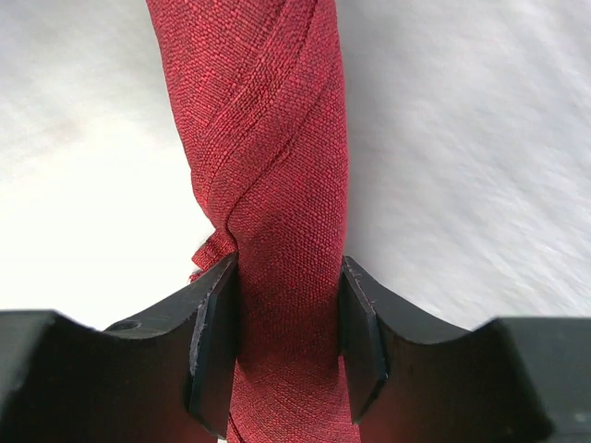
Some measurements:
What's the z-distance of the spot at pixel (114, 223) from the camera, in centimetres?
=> 15.0 centimetres
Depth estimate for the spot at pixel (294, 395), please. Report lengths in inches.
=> 4.7 inches
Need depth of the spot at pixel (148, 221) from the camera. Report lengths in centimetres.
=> 14.9 centimetres
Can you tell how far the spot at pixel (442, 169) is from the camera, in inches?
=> 5.6 inches
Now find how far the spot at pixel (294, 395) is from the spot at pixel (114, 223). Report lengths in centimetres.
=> 9.9 centimetres
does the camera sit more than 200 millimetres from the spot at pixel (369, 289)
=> No
